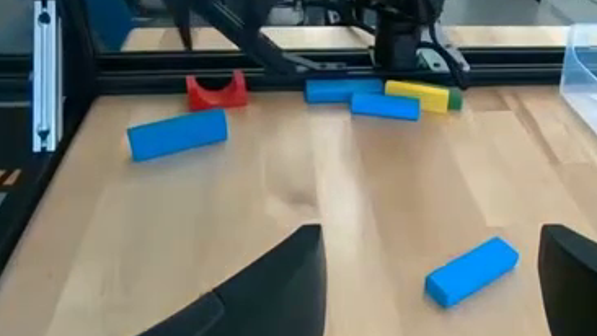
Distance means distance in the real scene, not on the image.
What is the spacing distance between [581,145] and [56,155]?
529 millimetres

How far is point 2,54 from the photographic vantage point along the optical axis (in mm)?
670

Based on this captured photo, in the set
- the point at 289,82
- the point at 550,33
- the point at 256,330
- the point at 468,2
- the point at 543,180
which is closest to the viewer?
the point at 256,330

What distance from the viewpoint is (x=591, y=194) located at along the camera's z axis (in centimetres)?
46.6

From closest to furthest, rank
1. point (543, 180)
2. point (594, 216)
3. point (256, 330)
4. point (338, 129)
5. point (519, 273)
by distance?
1. point (256, 330)
2. point (519, 273)
3. point (594, 216)
4. point (543, 180)
5. point (338, 129)

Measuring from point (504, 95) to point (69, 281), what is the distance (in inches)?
19.55

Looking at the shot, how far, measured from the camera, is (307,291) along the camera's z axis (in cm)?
8.8

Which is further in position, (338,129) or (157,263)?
(338,129)

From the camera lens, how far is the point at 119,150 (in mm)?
545

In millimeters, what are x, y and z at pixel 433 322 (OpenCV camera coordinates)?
(95, 109, 365)

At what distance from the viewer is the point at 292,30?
763 millimetres

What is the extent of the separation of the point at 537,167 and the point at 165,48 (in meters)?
0.48

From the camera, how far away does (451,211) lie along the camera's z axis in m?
0.46

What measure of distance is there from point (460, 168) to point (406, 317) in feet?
0.63

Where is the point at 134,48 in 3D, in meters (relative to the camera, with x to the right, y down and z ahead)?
(-0.204, -0.152, 0.709)

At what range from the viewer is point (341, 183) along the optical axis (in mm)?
491

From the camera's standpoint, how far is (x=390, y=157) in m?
0.52

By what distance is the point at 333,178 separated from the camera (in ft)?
1.64

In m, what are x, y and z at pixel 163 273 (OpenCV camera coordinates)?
(-0.098, 0.078, 0.413)

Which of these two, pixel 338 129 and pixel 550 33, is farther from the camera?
pixel 550 33

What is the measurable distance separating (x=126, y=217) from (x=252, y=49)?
243 millimetres

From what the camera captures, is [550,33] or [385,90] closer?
[385,90]

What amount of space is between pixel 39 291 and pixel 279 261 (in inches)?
14.67
